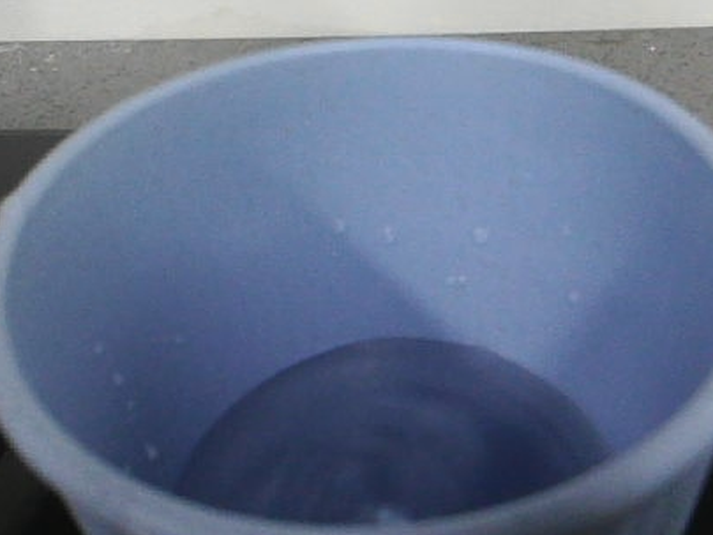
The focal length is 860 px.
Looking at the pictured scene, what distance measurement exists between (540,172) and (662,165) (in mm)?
21

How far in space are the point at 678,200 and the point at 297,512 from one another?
68 millimetres

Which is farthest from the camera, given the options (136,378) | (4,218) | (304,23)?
(304,23)

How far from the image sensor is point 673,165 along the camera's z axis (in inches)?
3.89

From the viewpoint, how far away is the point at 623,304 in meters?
0.11

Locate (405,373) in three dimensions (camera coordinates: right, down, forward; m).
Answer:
(0.008, 0.017, 0.139)

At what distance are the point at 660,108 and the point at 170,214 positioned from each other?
0.06 metres

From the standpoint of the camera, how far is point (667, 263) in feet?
0.34

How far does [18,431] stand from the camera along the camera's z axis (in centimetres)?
7.3

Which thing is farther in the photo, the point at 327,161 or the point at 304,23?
the point at 304,23

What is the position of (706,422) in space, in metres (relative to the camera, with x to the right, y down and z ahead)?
(0.028, 0.012, 0.069)

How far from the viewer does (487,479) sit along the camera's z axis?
0.13 metres

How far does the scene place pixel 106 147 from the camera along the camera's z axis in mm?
106

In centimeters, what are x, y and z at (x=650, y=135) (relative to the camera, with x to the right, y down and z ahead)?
(3.5, -1.6, 10.2)

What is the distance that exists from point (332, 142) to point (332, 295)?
0.03 meters

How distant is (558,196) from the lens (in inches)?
4.65

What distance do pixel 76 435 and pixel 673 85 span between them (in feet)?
1.00

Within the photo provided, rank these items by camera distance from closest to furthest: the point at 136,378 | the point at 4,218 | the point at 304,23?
1. the point at 4,218
2. the point at 136,378
3. the point at 304,23

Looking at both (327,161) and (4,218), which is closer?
(4,218)

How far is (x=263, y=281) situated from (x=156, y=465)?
0.099 feet

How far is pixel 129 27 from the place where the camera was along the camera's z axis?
42.2 centimetres

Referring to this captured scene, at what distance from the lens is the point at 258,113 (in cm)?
12.0
